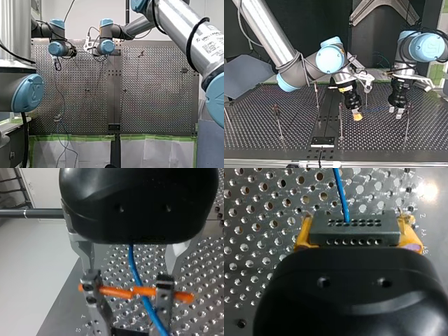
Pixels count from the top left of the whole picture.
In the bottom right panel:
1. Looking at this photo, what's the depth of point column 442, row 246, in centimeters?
I'd say 26.1 centimeters.
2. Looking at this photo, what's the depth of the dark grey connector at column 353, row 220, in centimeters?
I'd say 12.6 centimeters.
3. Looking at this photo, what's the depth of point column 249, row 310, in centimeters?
I'd say 29.5 centimeters.
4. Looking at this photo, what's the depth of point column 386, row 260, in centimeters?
I'd say 8.6 centimeters.
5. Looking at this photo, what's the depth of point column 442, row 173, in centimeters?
I'd say 23.8 centimeters.
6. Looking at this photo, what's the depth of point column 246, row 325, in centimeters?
I'd say 30.1 centimeters.
